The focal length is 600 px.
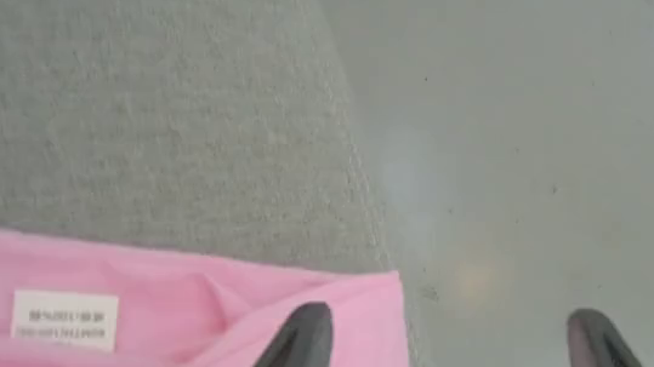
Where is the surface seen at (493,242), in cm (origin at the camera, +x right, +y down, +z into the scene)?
(19.1, 6.7, 66.6)

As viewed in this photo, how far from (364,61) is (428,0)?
15.8cm

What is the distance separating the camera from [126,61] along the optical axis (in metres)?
0.248

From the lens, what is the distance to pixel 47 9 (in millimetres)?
249

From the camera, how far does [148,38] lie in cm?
25.7

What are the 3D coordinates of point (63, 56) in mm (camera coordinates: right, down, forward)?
(-92, -44, 240)

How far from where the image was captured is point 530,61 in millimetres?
814

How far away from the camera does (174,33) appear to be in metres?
0.262

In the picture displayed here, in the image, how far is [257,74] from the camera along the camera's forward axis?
0.263 metres

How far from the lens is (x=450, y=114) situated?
0.745 metres

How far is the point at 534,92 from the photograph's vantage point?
0.788m

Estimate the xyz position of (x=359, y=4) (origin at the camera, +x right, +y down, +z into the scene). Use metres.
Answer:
(0.046, -0.223, 0.795)

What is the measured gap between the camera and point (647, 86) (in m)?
0.834
